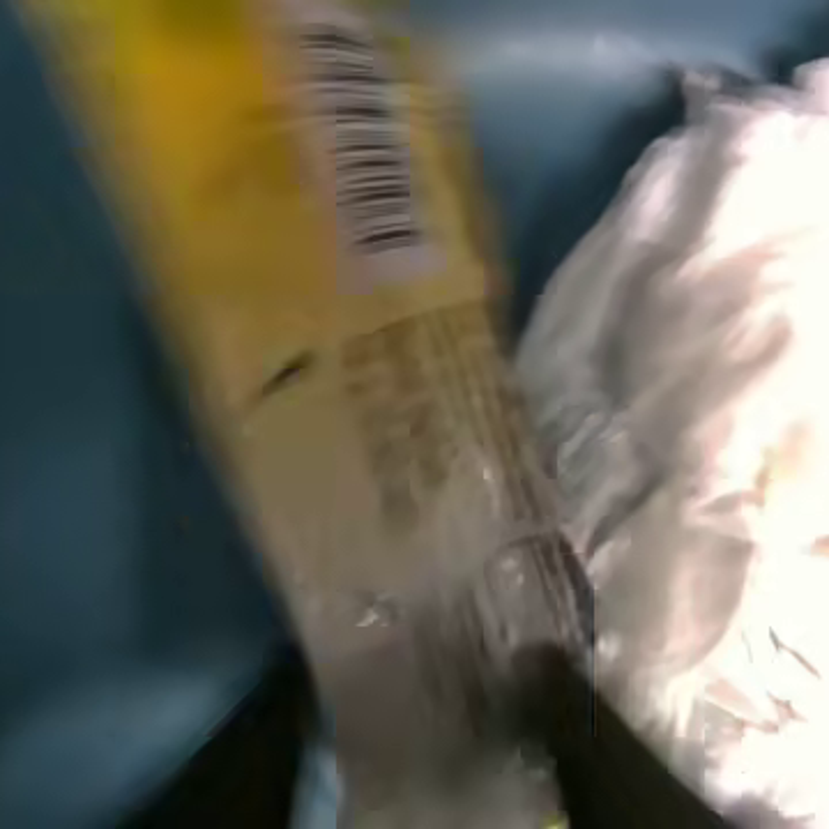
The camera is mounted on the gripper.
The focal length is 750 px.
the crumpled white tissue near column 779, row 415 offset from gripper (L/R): 2.0 inches right.
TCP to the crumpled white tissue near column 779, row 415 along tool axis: 0.9 inches.
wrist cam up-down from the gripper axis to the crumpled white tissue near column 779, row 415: 1.0 inches up.
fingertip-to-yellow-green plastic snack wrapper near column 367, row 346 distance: 1.7 inches.
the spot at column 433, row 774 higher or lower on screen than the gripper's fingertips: Lower.
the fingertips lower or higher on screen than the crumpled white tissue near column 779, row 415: Lower.
